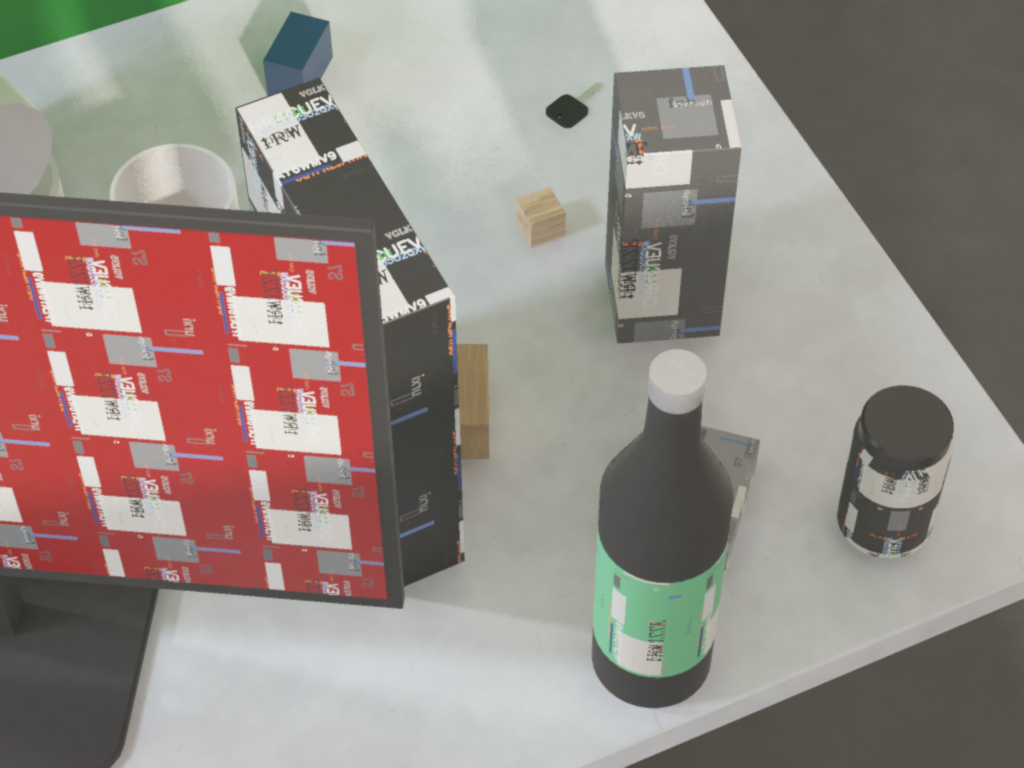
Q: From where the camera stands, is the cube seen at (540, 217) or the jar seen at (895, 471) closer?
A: the jar
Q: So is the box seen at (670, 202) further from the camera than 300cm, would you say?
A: no
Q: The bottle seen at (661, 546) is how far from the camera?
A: 126cm
